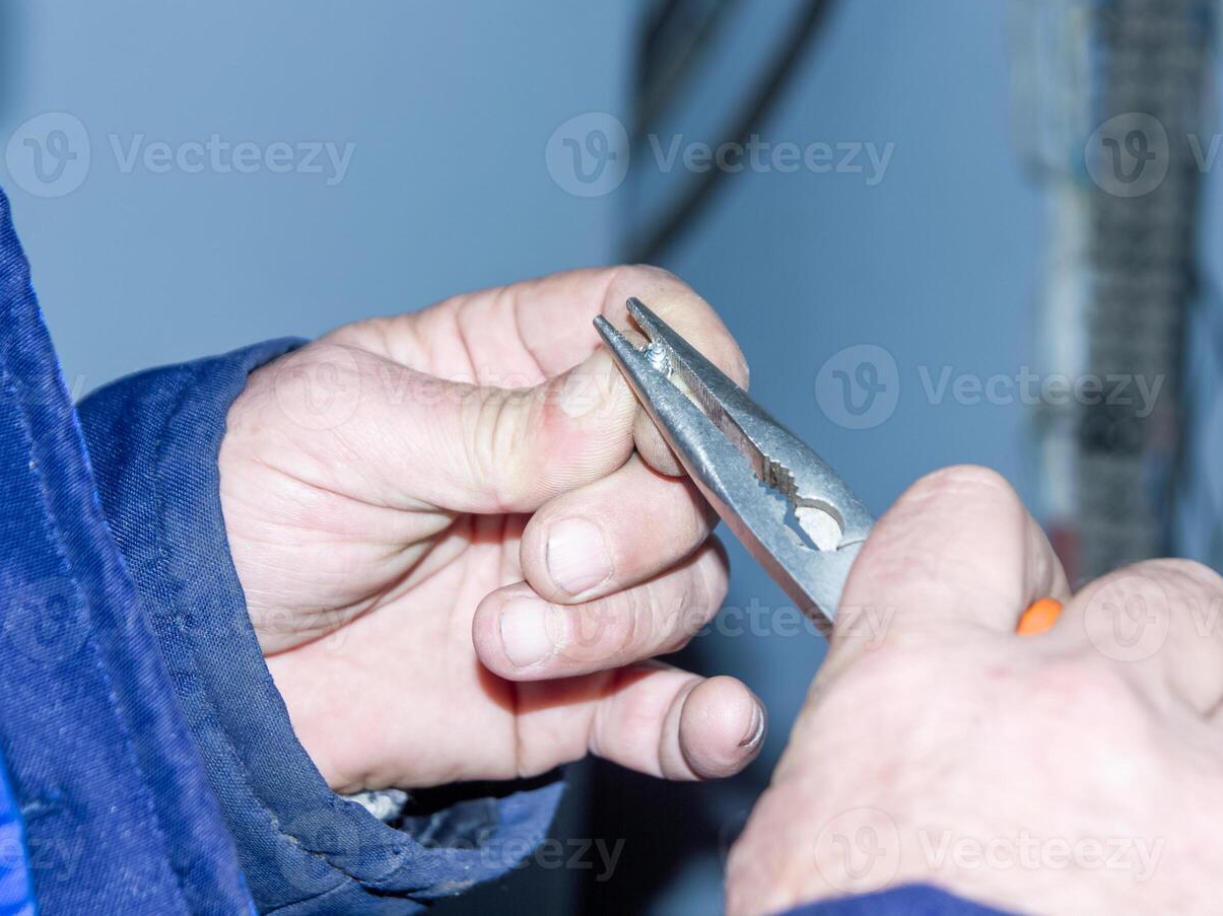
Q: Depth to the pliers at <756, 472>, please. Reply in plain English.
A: From the lens, the pliers at <756, 472> is about 31.6 cm away.
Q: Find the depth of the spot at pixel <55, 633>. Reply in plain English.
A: In camera coordinates, the spot at pixel <55, 633> has a depth of 27.8 cm.
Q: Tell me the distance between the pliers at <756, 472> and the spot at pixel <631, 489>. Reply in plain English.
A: The straight-line distance between the pliers at <756, 472> and the spot at pixel <631, 489> is 3.6 cm.
